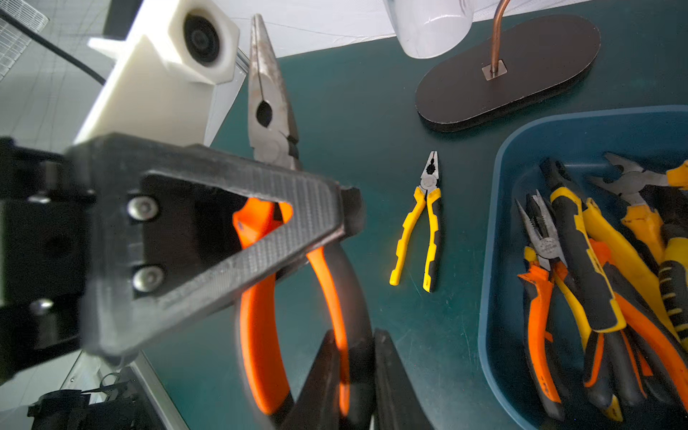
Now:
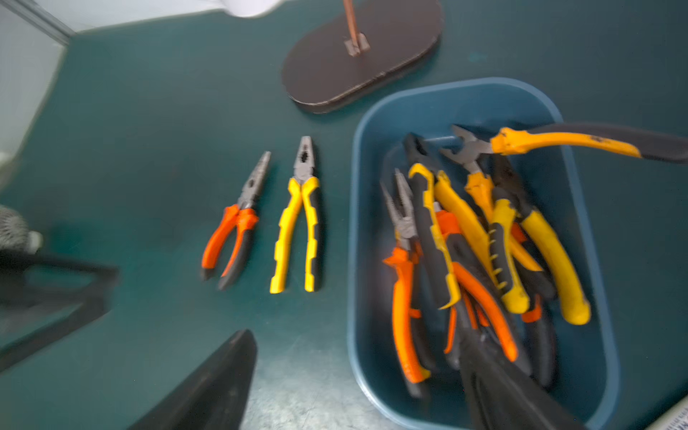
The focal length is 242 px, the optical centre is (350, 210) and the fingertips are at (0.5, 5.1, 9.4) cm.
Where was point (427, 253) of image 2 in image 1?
[581, 275]
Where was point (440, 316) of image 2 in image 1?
[573, 349]
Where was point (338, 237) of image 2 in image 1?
[456, 246]
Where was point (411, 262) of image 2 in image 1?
[551, 283]
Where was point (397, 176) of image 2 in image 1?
[536, 197]
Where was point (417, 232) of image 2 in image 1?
[564, 254]
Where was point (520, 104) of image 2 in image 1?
out of view
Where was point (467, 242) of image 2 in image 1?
[624, 277]
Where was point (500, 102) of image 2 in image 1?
[677, 132]
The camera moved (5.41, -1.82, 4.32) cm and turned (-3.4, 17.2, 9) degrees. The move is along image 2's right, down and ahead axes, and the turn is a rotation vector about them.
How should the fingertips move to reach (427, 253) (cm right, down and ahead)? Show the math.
In image 1: (581, 275)
Lens distortion: small
Corrected for the turn = (581, 275) rotated by (3.4, -17.2, -9) degrees = (474, 224)
Parallax in x = 474 - 427 = 47 px
Pixels from centre = 474 - 350 = 124 px
Depth = (focal length × move right - pixels from centre × move ahead) / parallax = (242 × 5.41 - 124 × 4.32) / 47 = (1309.22 - 535.68) / 47 = 773.54 / 47 = 16.5 cm
Right of the camera ≈ 5.3 cm
Down from the camera ≈ 2.7 cm
Offset = (right, down, depth) - fingertips = (5.3, 2.7, 16.5) - (0.5, 5.1, 9.4) = (4.8, -2.4, 7.1) cm
Is that point where the fingertips would close? no
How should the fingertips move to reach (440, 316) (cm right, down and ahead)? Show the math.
In image 1: (573, 349)
Lens distortion: small
Corrected for the turn = (573, 349) rotated by (3.4, -17.2, -9) degrees = (475, 283)
Parallax in x = 475 - 440 = 35 px
Pixels from centre = 475 - 350 = 125 px
Depth = (focal length × move right - pixels from centre × move ahead) / parallax = (242 × 5.41 - 125 × 4.32) / 35 = (1309.22 - 540) / 35 = 769.22 / 35 = 22.0 cm
Right of the camera ≈ 8.2 cm
Down from the camera ≈ 9.0 cm
Offset = (right, down, depth) - fingertips = (8.2, 9.0, 22.0) - (0.5, 5.1, 9.4) = (7.7, 3.9, 12.6) cm
Is that point where the fingertips would close? no
